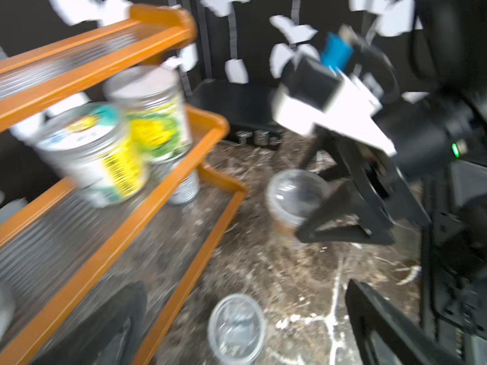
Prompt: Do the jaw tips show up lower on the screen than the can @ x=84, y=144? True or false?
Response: True.

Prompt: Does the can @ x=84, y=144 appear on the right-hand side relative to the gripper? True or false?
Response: False.

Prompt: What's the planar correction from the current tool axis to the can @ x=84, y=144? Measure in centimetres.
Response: left 15.6 / up 2.0

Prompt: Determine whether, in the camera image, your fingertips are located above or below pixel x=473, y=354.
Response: Above.

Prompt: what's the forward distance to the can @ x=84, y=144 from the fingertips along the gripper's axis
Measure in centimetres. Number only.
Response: 13.0

